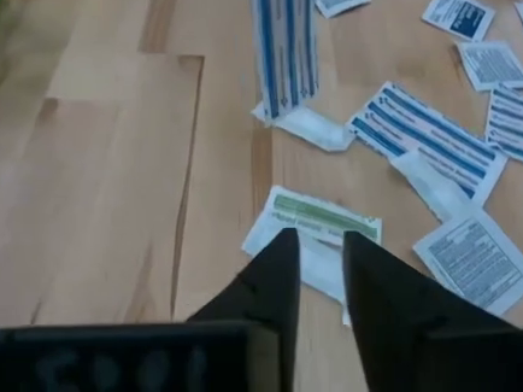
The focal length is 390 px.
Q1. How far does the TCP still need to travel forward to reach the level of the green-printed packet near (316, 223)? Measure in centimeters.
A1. 8 centimeters.

